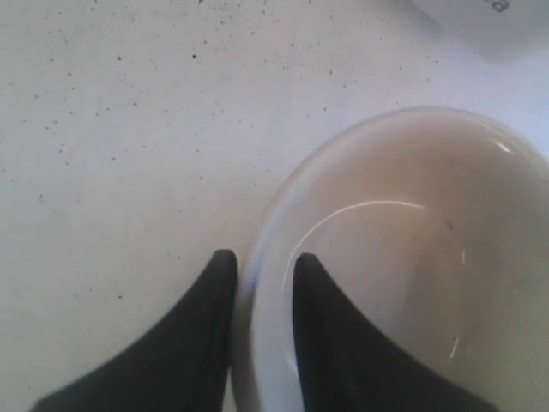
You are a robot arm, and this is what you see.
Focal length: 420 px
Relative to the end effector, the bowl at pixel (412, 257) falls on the right.
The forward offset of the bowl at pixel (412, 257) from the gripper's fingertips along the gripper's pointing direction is 4.2 centimetres.
